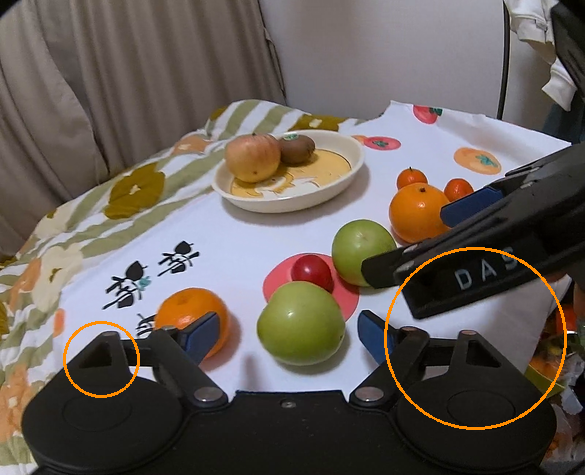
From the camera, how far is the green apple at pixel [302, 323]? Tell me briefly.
That's 143 mm.
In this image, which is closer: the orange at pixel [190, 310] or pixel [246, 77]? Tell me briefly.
The orange at pixel [190, 310], I think.
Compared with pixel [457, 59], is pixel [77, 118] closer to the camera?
Nope.
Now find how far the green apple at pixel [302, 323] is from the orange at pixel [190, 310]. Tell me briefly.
My estimate is 83 mm.
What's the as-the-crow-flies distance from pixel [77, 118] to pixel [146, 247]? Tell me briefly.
Roughly 956 mm.
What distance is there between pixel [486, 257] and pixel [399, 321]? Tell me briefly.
Straight line: 136 mm.
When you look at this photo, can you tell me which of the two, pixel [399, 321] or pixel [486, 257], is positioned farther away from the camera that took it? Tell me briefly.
pixel [399, 321]
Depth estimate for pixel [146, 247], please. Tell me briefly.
319 mm from the camera.
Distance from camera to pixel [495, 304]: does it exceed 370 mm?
Nope.
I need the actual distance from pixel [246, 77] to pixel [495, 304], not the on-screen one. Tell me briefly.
Roughly 1552 mm.
